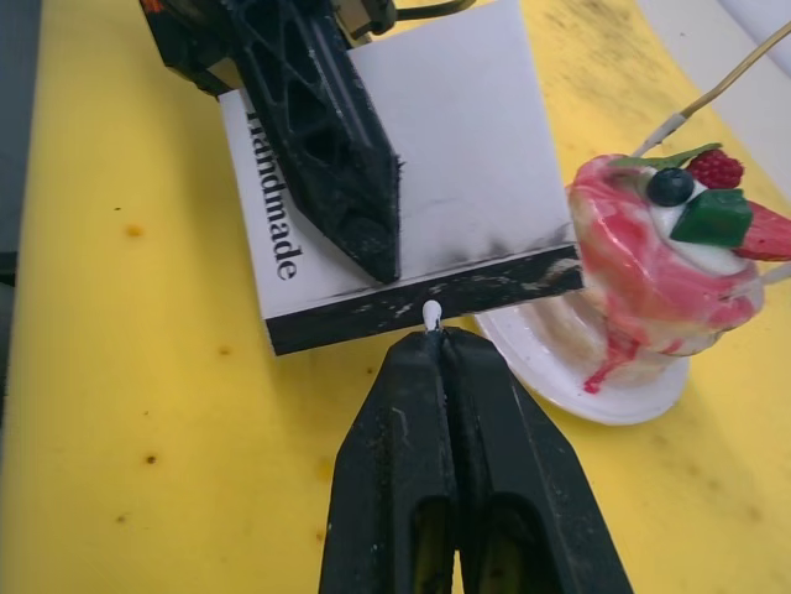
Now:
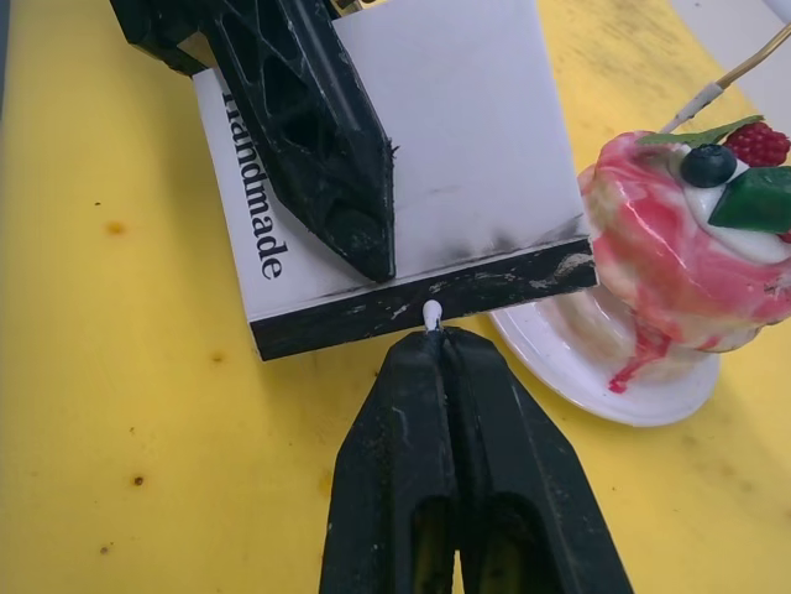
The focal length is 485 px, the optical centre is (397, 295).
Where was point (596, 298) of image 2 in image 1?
[571, 305]
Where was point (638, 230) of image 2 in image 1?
[608, 243]
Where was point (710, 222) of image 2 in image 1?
[671, 237]
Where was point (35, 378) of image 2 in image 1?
[59, 365]
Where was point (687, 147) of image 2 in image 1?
[653, 170]
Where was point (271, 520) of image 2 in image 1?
[270, 499]
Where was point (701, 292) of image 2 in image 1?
[663, 300]
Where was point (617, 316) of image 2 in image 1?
[590, 321]
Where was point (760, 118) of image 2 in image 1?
[718, 145]
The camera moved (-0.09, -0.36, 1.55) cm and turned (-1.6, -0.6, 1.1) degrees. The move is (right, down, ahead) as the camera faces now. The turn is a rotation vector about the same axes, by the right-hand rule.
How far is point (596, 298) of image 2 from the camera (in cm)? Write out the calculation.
In image 1: (571, 305)
Lens distortion: small
Corrected for the turn = (571, 305) rotated by (1.6, 0.6, -1.1) degrees = (577, 288)
Disparity in x = 577 - 596 = -19 px
Pixels from centre = 577 - 397 = 180 px
Depth = (focal length * move right - pixels from centre * move ahead) / disparity = (485 * (-0.09) - 180 * 1.55) / (-19) = (-43.65 - 279) / (-19) = -322.65 / (-19) = 17.0 cm
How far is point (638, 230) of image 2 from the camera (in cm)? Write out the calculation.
In image 1: (608, 243)
Lens distortion: small
Corrected for the turn = (608, 243) rotated by (1.6, 0.6, -1.1) degrees = (614, 225)
Disparity in x = 614 - 638 = -24 px
Pixels from centre = 614 - 397 = 217 px
Depth = (focal length * move right - pixels from centre * move ahead) / disparity = (485 * (-0.09) - 217 * 1.55) / (-24) = (-43.65 - 336.35) / (-24) = -380 / (-24) = 15.8 cm
